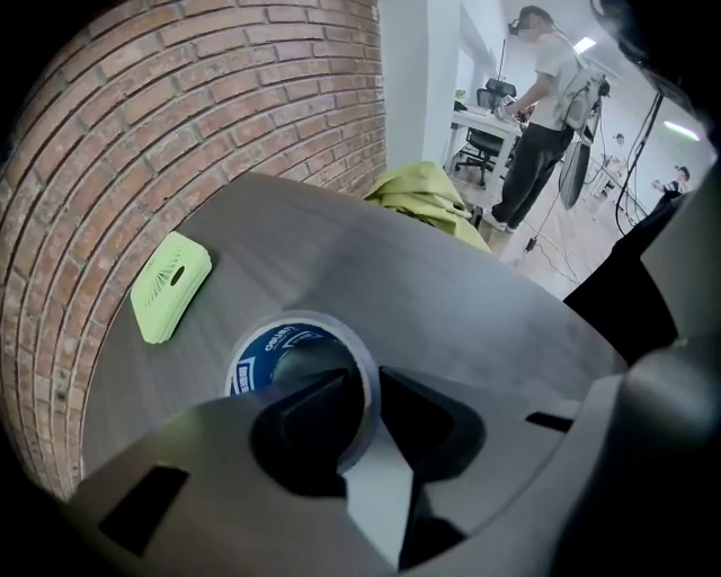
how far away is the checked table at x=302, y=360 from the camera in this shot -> Not visible.
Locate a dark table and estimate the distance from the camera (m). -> x=451, y=303, 0.134 m
